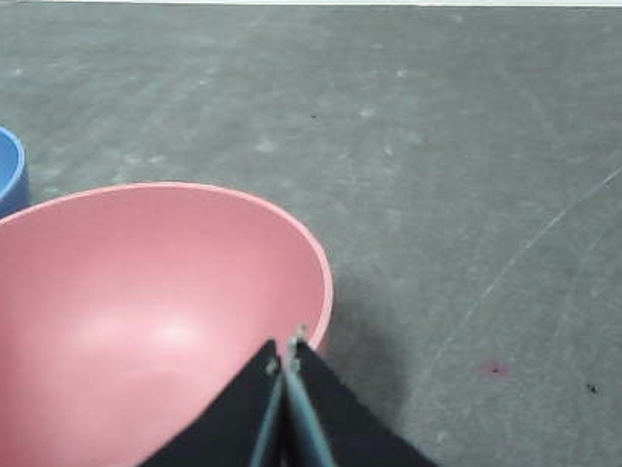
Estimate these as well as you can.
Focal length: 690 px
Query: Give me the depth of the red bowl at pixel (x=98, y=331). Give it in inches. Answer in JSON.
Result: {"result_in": 11.6}
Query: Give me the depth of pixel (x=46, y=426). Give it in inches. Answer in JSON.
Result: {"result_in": 10.4}
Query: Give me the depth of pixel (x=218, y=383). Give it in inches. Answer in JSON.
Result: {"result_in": 11.2}
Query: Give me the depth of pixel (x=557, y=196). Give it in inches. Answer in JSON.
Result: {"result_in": 16.2}
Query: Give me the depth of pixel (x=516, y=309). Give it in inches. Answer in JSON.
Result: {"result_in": 13.0}
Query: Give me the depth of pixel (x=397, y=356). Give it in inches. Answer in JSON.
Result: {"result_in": 12.1}
